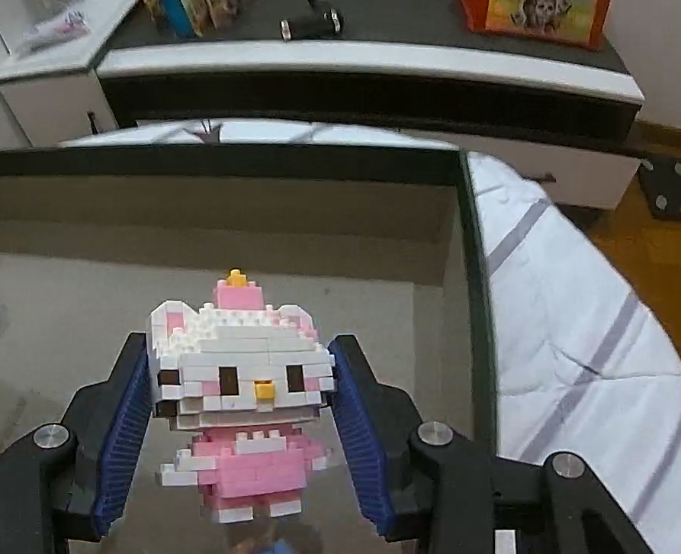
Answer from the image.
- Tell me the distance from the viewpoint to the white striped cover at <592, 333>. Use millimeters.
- 187 mm.
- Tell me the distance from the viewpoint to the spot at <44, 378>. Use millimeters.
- 173 mm.
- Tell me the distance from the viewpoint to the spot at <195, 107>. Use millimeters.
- 898 mm.
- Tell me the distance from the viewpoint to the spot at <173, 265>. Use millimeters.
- 204 mm.
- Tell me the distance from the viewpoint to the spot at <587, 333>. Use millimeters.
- 188 mm.
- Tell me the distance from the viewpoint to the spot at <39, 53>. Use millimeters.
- 816 mm.
